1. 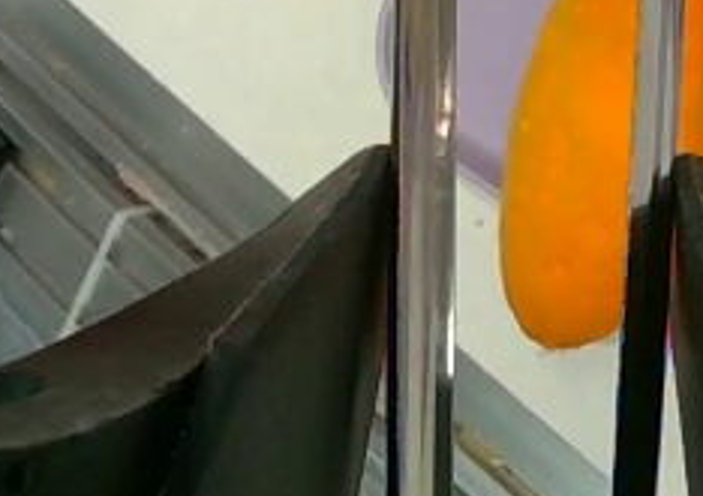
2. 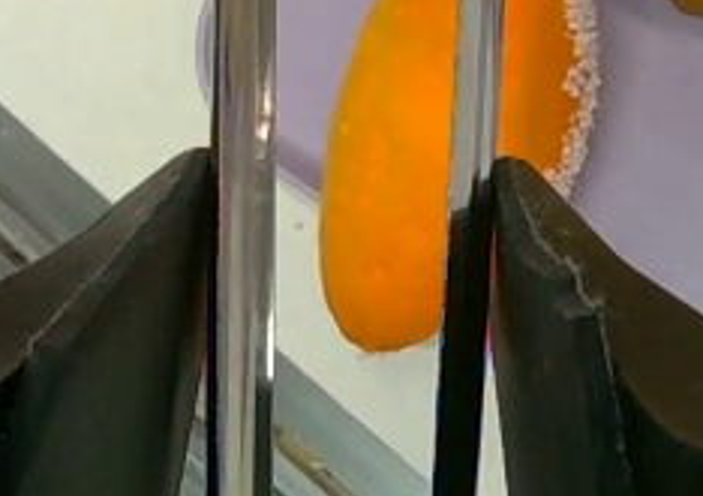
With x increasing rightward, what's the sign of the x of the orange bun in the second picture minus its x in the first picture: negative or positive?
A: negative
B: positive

A

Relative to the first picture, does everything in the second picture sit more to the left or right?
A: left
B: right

A

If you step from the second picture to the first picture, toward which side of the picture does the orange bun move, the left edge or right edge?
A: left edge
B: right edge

B

